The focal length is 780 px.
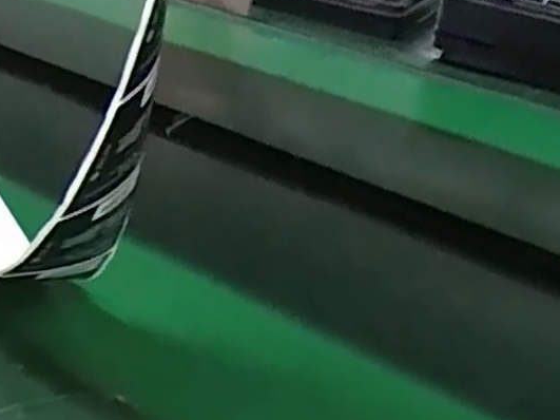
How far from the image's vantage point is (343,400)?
1.586 ft

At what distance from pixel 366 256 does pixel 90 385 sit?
0.957 ft

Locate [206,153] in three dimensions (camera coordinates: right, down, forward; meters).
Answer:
(-0.072, -0.056, 0.756)

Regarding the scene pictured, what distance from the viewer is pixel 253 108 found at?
3.143ft

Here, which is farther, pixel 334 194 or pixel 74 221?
pixel 334 194

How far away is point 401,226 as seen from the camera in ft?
2.242

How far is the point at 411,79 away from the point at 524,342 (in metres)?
0.509

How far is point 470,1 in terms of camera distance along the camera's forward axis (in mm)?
1014

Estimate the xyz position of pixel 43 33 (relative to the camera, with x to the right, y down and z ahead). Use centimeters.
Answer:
(-39.9, -29.9, 127.6)

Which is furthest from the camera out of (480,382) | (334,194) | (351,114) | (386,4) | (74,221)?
(386,4)

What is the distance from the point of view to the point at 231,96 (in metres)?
0.948

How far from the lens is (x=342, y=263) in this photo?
680 mm

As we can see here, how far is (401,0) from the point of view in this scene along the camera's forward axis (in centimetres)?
116.7

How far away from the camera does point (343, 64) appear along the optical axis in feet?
3.509

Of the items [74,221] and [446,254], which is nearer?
[74,221]

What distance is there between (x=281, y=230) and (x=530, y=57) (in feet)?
1.623

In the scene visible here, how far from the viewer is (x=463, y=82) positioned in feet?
3.420

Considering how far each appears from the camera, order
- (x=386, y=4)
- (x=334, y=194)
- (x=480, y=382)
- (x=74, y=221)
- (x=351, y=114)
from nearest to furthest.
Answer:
(x=74, y=221), (x=480, y=382), (x=334, y=194), (x=351, y=114), (x=386, y=4)

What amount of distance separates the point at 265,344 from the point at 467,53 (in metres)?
0.654

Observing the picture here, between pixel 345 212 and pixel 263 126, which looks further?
pixel 263 126

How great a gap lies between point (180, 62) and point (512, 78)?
1.428ft

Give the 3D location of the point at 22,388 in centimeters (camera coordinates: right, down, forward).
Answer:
(-15.2, 10.5, 45.9)

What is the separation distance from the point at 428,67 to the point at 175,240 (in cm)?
50.1
